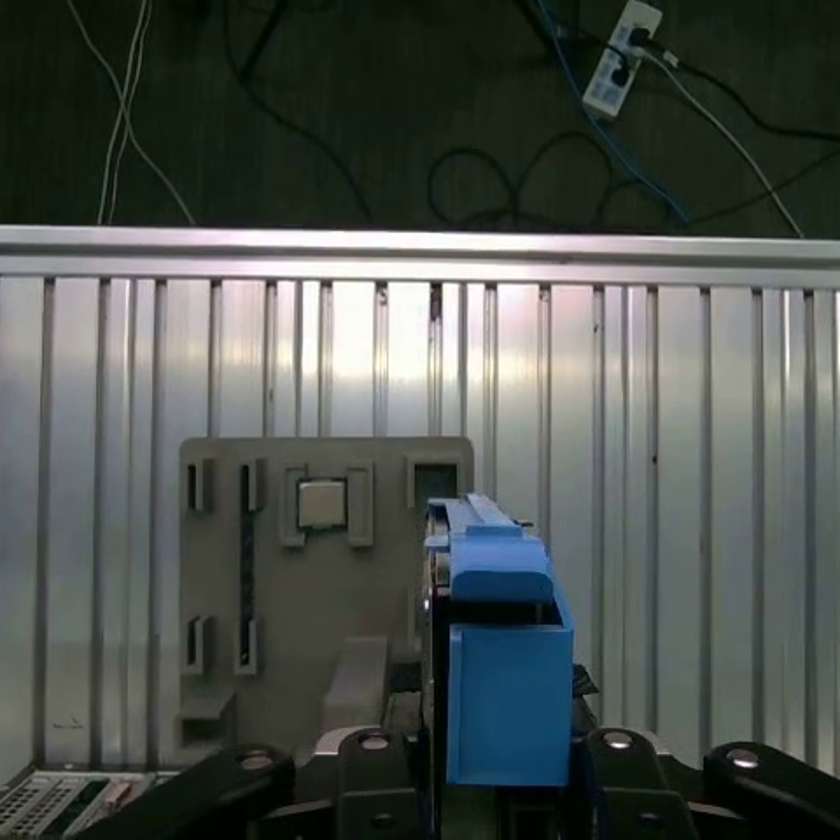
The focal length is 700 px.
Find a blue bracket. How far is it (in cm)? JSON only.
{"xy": [510, 669], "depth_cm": 11.6}
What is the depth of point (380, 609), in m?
0.491
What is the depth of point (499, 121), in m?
1.390
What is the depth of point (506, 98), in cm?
139.1
